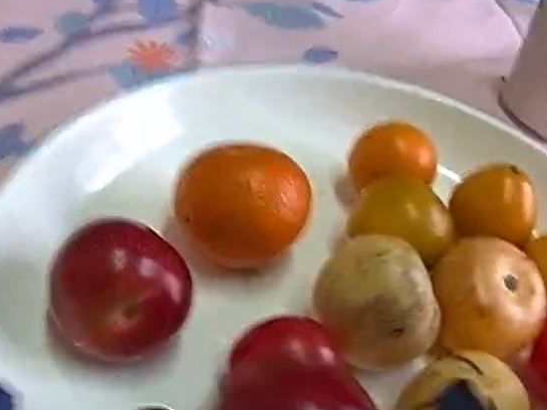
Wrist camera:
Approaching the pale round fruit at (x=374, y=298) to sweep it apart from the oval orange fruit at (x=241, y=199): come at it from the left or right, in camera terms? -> Left.
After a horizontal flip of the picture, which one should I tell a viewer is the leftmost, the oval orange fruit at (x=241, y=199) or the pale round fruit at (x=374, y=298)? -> The pale round fruit.
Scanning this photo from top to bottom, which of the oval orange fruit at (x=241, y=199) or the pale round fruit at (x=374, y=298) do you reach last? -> The pale round fruit.
